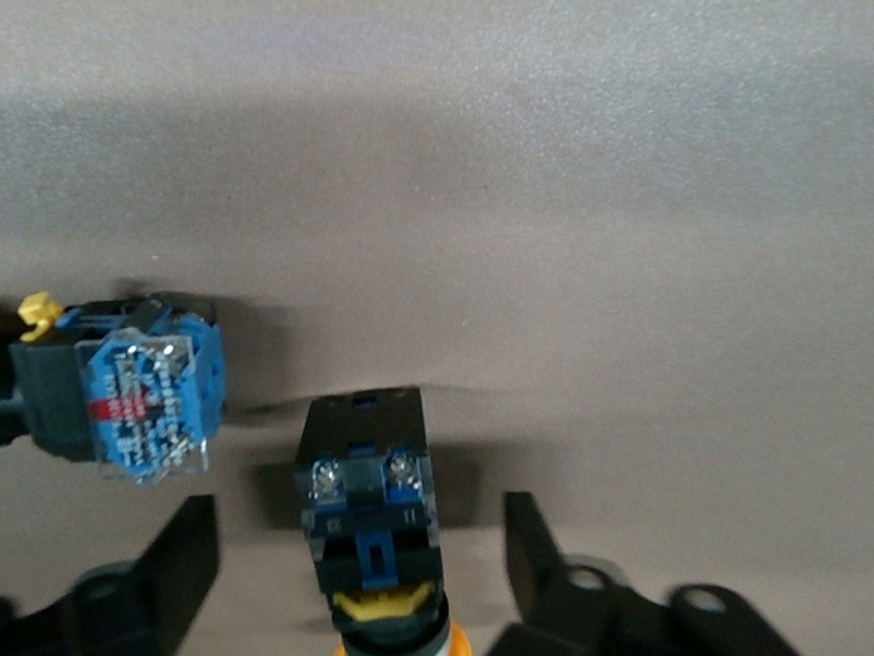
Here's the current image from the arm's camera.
> What's the left-right separation from the fingertips to the yellow-capped switch?
Right by 5 millimetres
